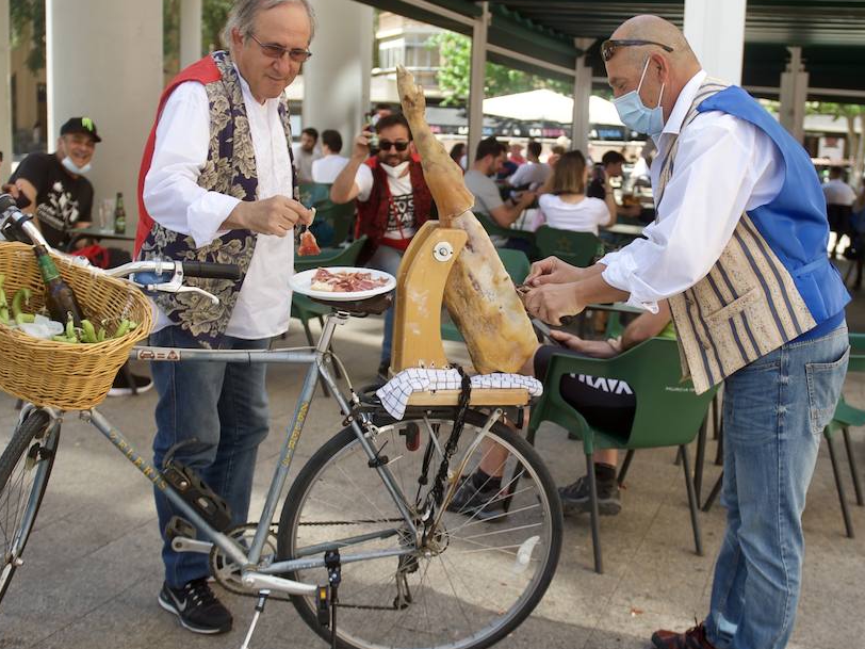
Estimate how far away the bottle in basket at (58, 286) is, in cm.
269.7
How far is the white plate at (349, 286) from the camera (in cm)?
291.8
